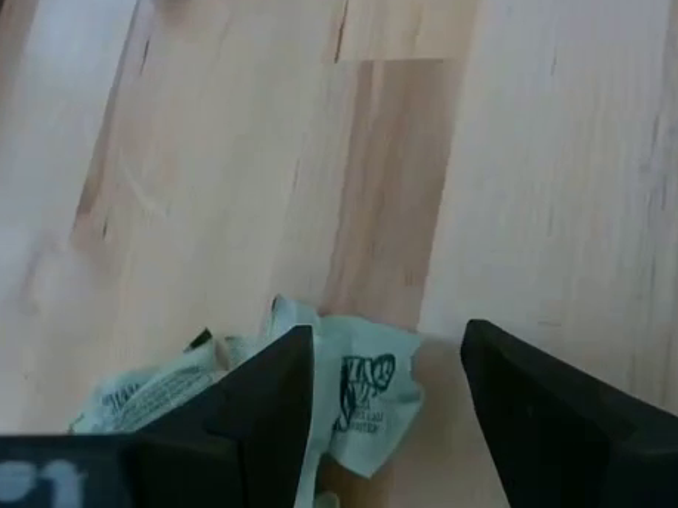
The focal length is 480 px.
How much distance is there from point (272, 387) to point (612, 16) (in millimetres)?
87

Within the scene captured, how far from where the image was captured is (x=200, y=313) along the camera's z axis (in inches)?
4.36

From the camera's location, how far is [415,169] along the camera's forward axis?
0.312ft

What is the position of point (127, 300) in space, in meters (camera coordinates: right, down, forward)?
(-0.052, 0.012, 0.120)

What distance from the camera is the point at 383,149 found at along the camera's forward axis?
9.8 cm

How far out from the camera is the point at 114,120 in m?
0.127

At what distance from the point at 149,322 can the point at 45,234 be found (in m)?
0.045

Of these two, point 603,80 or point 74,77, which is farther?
point 74,77

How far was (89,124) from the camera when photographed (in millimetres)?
131

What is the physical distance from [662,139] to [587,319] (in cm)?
3.3

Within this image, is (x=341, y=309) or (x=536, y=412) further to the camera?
(x=341, y=309)

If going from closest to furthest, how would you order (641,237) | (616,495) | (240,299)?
1. (616,495)
2. (641,237)
3. (240,299)

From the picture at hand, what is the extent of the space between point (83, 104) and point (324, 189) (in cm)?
7.8

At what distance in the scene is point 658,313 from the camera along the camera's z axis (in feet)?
0.252

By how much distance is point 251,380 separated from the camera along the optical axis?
7.5 cm

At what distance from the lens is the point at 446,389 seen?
0.290 ft

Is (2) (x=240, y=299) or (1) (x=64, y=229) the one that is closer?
(2) (x=240, y=299)

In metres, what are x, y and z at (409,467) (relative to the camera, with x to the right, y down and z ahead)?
(0.014, 0.041, 0.090)

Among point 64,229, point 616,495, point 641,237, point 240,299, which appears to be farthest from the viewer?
point 64,229

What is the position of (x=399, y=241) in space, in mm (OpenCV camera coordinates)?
(12, -2, 95)

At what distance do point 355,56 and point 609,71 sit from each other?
0.162ft

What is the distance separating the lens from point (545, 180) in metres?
0.086

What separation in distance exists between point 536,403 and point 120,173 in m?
0.111
